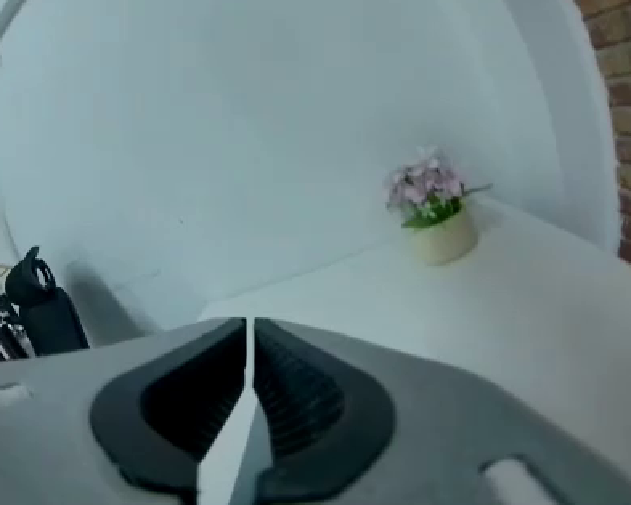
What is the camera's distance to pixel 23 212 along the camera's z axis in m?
0.58

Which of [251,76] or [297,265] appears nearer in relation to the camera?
[251,76]

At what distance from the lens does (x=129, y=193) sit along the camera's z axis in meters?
0.56

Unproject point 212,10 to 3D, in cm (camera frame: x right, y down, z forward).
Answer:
(-21.4, -57.8, 36.3)

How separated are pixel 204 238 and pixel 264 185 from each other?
0.23m

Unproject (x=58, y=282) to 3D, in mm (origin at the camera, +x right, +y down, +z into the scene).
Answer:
(-1105, 213, 720)

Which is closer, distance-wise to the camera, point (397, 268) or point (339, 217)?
point (397, 268)

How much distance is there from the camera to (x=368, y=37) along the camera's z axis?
16.65 inches

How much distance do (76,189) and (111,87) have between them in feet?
1.27

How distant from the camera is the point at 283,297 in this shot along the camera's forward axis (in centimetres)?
60.2

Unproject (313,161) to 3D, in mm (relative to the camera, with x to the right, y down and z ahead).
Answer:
(2, -209, 540)

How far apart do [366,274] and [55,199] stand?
3.528 feet

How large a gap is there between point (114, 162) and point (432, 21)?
93.9 cm

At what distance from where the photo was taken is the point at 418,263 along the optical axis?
1.683 feet

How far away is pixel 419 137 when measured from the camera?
0.52 meters

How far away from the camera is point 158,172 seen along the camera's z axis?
535 mm

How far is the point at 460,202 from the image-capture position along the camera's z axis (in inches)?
18.33

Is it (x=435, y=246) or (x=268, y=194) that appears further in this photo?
(x=268, y=194)

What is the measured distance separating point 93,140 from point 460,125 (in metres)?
1.02

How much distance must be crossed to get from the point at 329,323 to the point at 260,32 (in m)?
0.65

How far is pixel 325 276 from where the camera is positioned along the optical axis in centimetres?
61.3
